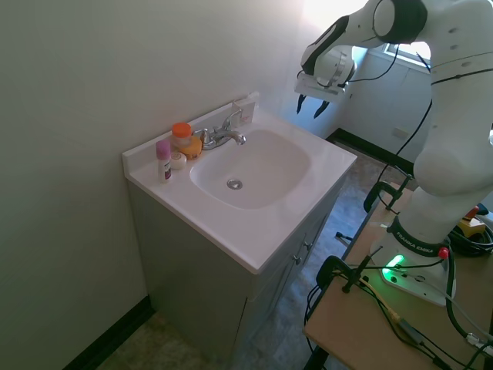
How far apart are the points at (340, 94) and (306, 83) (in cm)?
13.8
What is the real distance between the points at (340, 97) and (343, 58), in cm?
22.2
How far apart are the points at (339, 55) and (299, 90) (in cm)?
22.5
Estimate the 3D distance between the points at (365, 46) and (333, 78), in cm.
18.3
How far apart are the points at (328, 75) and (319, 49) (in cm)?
10.9
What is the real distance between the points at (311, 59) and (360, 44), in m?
0.171
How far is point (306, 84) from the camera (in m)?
1.165
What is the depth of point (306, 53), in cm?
98.7
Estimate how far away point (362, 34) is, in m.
0.797
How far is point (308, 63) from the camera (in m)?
0.978
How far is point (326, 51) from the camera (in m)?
0.905
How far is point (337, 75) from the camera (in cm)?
99.9
